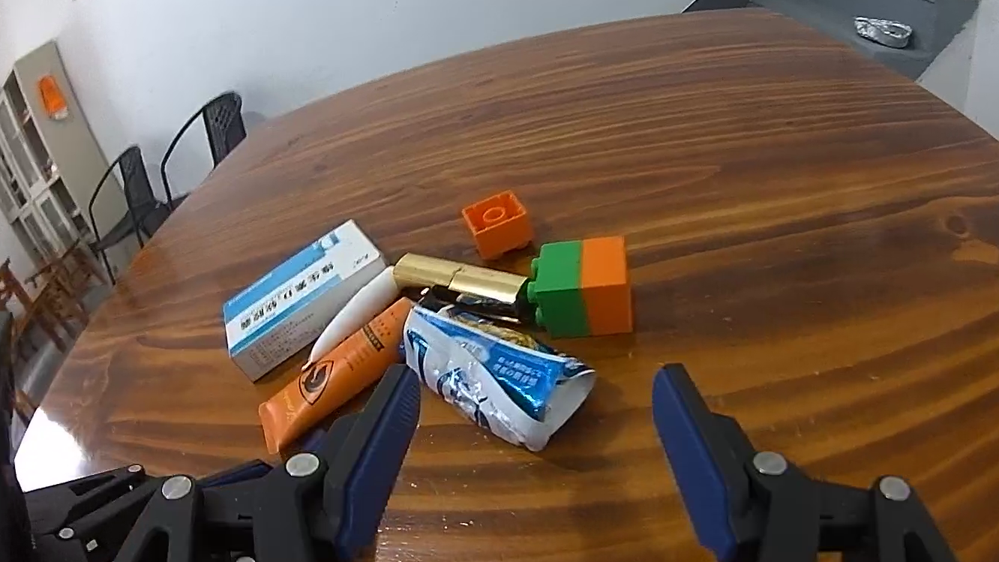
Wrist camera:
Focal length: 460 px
If the picture were flipped upside down, would the orange brick located at (604,254) be below the orange tube?
yes
In a photo editor, should I drag the orange tube right or left to bring it horizontally closer to the orange brick located at (604,254)?
right
If things can only be pushed rightward in the camera's view, which of the orange tube or the orange brick located at (604,254) should be pushed to widen the gap between them?
the orange brick
